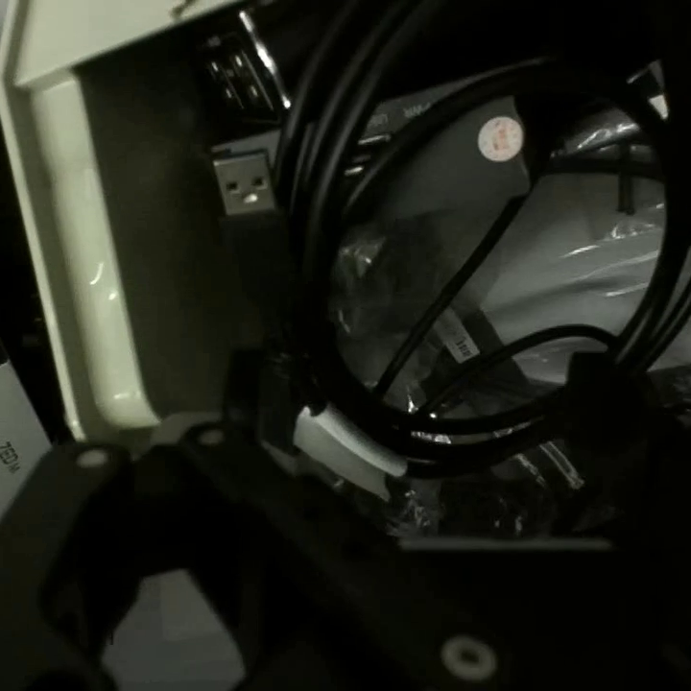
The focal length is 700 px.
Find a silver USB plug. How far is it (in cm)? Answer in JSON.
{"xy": [247, 182], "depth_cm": 17.5}
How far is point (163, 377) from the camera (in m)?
0.187
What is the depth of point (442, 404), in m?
0.281
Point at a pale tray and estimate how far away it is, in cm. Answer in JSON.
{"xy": [86, 260], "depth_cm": 17.6}
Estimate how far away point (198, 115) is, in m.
0.224
